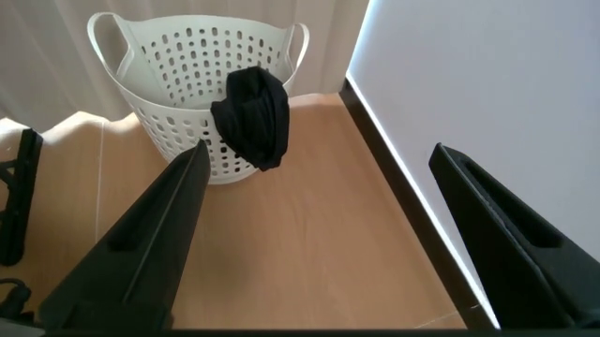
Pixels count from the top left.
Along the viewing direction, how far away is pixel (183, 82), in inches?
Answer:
approx. 36.4 inches
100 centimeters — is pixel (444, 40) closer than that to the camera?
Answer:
yes
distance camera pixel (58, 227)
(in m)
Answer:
approx. 0.766 meters
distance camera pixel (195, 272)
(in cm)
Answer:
approx. 73.8 centimeters
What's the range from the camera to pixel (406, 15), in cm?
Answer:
approx. 75.8 centimeters
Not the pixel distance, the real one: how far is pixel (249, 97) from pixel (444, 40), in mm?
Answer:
approx. 440 millimeters
